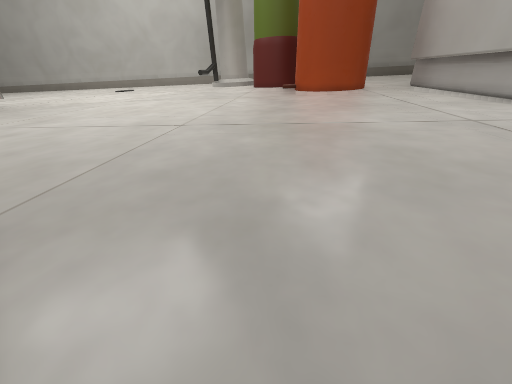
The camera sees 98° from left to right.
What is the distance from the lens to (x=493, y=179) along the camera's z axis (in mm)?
213

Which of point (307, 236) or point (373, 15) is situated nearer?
point (307, 236)

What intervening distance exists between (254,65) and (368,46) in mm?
808

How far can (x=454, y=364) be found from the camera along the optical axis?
8.4 centimetres

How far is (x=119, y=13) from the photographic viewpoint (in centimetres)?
267.9

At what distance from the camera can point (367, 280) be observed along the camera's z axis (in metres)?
0.12

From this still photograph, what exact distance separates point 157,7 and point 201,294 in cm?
350.6

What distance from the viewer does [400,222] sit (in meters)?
0.16

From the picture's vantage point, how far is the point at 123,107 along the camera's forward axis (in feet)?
2.97

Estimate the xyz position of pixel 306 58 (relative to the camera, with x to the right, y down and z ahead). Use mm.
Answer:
(254, -671, 1113)

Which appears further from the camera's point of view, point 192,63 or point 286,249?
point 192,63

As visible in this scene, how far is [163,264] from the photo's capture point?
136 millimetres

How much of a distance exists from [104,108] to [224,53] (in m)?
1.36

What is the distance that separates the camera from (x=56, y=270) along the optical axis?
0.14 meters

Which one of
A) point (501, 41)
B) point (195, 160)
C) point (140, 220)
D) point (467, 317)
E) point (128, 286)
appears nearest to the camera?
point (467, 317)

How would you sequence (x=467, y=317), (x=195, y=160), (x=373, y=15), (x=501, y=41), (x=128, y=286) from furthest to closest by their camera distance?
1. (x=373, y=15)
2. (x=501, y=41)
3. (x=195, y=160)
4. (x=128, y=286)
5. (x=467, y=317)

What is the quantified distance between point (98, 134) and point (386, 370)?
1.907ft

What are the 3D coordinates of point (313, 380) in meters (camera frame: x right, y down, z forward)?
(0.021, 0.070, 0.082)

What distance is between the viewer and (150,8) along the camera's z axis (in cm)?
260.7

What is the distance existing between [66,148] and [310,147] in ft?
1.36

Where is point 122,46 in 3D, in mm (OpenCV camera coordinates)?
(-1718, -1872, 2848)

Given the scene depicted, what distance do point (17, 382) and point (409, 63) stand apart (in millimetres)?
3368

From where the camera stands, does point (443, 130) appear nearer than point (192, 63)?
Yes
